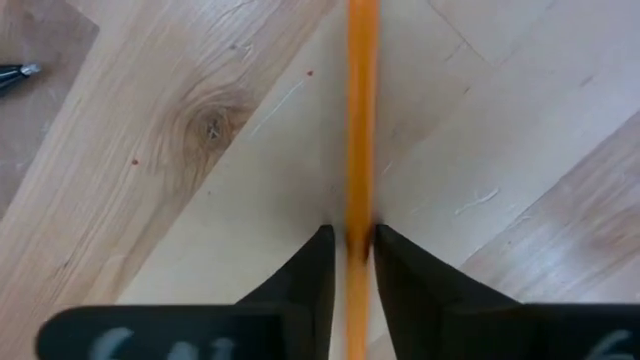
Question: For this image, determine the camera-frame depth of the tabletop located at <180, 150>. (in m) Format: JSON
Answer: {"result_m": 0.096}

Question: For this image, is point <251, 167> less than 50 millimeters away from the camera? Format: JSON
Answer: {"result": false}

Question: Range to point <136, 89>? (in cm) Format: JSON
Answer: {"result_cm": 9.0}

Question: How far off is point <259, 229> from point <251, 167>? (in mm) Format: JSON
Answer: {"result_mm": 21}

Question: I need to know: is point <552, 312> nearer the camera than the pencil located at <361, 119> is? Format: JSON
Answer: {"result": true}

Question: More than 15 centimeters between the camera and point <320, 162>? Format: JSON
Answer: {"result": false}

